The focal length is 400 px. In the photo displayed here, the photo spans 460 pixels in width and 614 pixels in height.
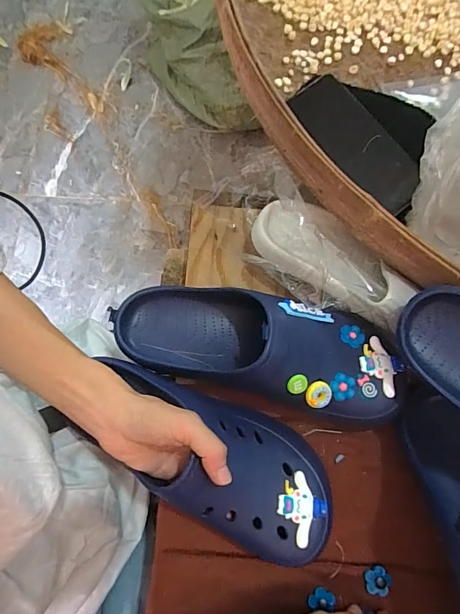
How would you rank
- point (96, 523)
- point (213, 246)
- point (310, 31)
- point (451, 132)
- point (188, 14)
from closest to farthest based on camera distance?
point (451, 132) < point (96, 523) < point (213, 246) < point (310, 31) < point (188, 14)

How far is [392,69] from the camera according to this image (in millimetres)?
522

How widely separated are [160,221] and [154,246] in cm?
8.5

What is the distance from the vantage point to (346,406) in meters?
0.363

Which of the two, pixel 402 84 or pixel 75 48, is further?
pixel 75 48

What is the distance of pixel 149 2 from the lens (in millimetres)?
1249

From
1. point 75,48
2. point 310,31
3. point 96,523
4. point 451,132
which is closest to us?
point 451,132

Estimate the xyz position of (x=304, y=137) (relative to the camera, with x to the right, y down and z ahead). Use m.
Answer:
(0.072, -0.157, 0.386)

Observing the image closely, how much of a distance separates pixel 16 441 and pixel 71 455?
5.42 inches

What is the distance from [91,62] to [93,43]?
4.35 inches

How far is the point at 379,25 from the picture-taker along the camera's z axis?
0.535m

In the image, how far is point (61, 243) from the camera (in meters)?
1.263

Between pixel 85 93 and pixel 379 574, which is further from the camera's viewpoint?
pixel 85 93

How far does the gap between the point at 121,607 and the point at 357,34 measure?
29.94 inches

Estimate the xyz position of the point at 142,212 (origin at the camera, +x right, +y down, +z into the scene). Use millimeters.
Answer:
(-262, -283, 1277)

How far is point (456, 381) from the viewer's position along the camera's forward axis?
0.326 m

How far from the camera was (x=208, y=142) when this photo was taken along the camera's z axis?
137.9cm

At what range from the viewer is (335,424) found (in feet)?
1.352

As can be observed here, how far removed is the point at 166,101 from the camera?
1439mm

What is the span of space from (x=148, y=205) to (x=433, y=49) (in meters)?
0.918

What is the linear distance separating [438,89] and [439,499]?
47.8cm

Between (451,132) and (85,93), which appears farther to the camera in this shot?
(85,93)

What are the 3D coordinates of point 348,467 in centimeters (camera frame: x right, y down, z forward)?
(12.4, 16.8, 40.1)
